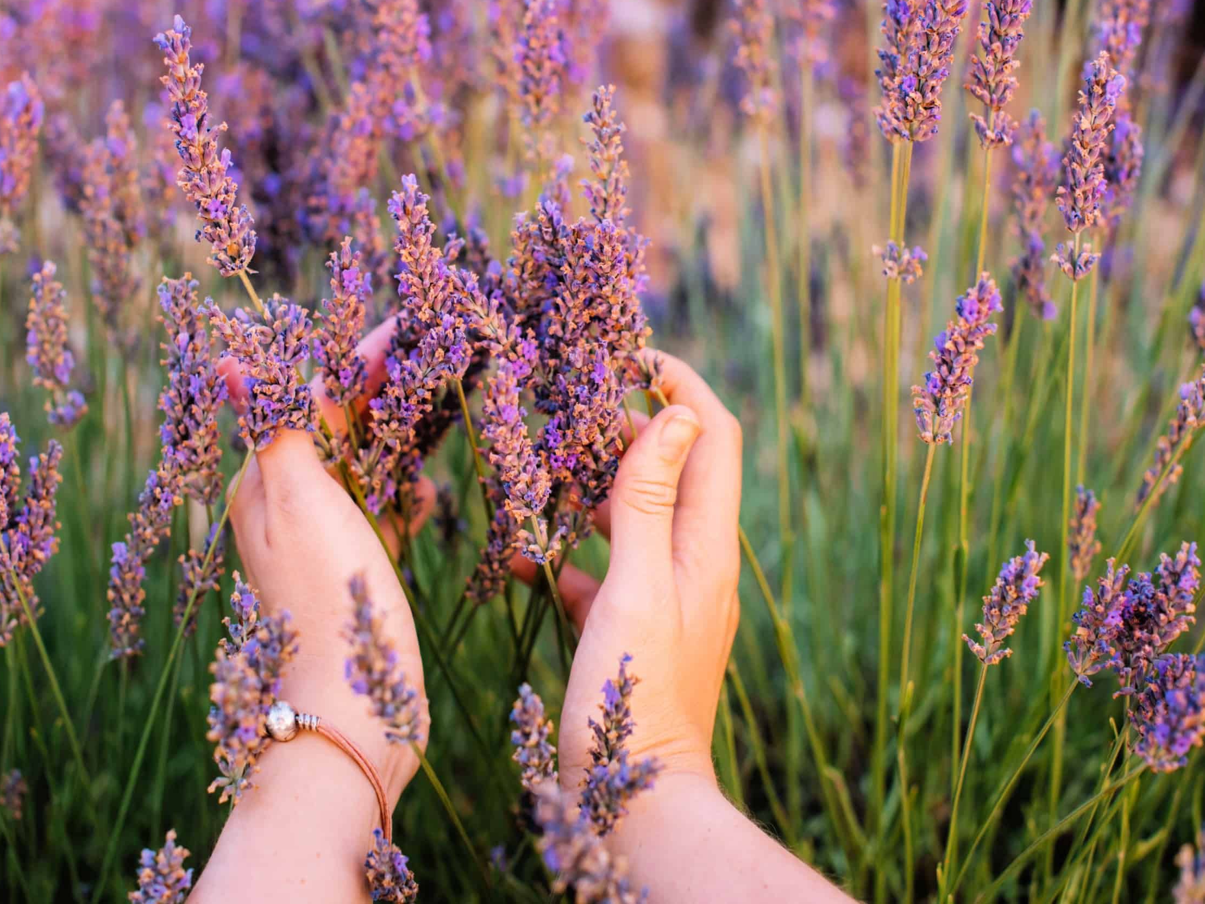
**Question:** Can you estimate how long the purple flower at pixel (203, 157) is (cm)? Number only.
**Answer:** 8.2

